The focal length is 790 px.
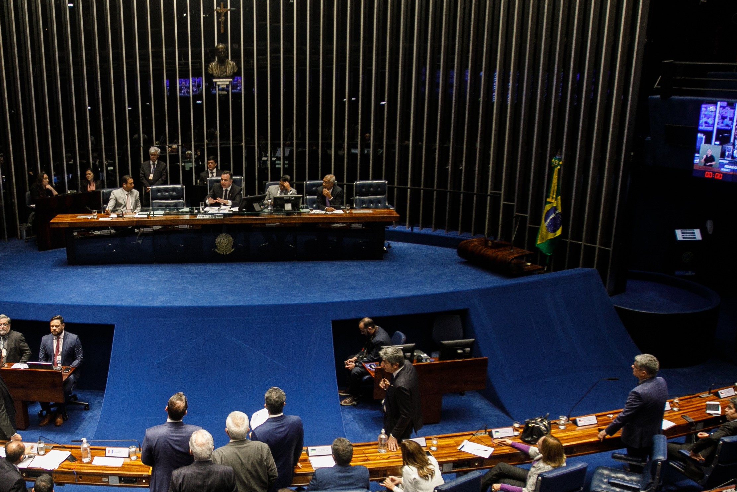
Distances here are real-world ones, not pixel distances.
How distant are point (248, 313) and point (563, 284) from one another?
4431mm

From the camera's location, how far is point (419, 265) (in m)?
12.8

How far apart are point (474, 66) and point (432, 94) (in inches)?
36.9

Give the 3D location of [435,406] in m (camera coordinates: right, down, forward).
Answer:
(0.76, 1.94, 9.66)

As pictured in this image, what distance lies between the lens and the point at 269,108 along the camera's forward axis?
51.3 feet

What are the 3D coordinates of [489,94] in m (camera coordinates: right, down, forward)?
(1.99, -2.59, 14.55)

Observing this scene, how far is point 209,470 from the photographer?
16.9 ft

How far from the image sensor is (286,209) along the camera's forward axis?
12.9 meters

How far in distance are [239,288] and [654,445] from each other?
5.75 metres

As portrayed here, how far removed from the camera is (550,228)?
13.0 metres

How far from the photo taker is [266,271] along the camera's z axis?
39.6 feet

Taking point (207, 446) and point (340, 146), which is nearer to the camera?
point (207, 446)

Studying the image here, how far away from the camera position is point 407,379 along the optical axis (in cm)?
813

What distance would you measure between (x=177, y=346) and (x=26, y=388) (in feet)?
6.18

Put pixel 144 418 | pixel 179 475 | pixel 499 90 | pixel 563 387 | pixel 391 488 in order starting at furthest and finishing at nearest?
pixel 499 90
pixel 563 387
pixel 144 418
pixel 391 488
pixel 179 475

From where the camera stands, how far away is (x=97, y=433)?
8.55 meters

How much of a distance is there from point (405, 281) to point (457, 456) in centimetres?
465

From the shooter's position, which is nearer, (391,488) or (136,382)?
(391,488)

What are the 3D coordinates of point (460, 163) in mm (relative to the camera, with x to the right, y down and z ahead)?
(1578, -1460, 15049)

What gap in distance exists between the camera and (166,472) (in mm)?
5942

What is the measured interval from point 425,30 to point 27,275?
8394mm

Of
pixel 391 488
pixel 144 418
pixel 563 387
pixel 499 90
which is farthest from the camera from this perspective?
pixel 499 90

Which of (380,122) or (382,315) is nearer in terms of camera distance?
(382,315)
